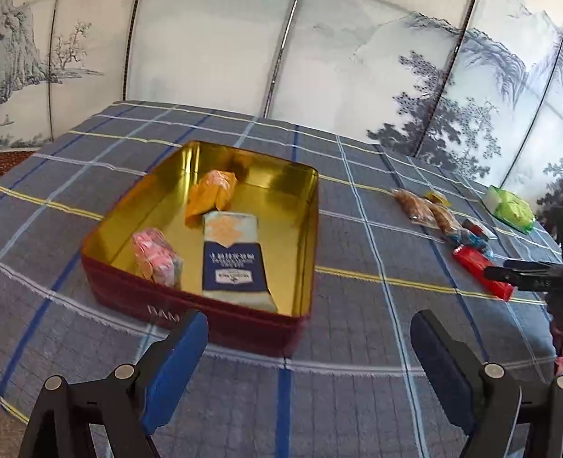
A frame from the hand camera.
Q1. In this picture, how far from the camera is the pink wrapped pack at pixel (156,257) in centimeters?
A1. About 20.6 centimetres

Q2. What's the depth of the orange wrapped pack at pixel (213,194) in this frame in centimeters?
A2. About 29.9 centimetres

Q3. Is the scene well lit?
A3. Yes, the scene is brightly and fairly evenly lit.

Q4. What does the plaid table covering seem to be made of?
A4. It seems to be made of woven fabric.

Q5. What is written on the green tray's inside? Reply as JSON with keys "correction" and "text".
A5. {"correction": "The tray's inside is gold, not green.", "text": null}

